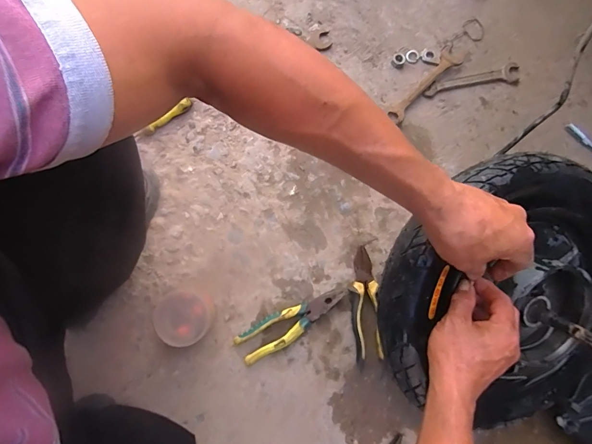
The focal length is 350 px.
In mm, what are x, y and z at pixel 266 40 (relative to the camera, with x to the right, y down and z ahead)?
(-20, -123, 239)

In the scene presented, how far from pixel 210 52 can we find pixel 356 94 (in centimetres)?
11.0

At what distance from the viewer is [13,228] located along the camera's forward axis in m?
0.40

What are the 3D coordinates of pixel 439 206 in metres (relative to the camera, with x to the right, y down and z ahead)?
(0.122, -0.013, 0.300)

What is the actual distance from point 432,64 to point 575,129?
0.950ft

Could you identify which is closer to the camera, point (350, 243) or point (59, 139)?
point (59, 139)

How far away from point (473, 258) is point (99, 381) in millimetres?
603

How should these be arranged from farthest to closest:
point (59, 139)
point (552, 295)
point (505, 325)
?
point (552, 295)
point (505, 325)
point (59, 139)

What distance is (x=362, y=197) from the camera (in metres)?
0.65

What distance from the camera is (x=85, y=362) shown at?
593 mm

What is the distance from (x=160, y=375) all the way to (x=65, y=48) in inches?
21.70

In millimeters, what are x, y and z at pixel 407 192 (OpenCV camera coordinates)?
(95, -25, 301)

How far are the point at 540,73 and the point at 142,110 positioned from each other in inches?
30.89

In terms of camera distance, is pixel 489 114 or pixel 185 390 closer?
pixel 185 390

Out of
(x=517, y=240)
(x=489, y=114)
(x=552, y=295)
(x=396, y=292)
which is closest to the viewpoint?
(x=517, y=240)

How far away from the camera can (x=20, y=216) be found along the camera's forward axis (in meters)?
0.40

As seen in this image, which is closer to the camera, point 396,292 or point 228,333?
point 396,292

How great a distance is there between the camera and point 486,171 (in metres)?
0.42

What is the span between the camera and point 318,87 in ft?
0.83

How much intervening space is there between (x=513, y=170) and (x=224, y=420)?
22.32 inches

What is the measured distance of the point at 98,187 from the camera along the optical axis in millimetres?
436

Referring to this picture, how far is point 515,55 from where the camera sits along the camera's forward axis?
0.69 m

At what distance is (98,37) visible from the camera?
0.607 ft
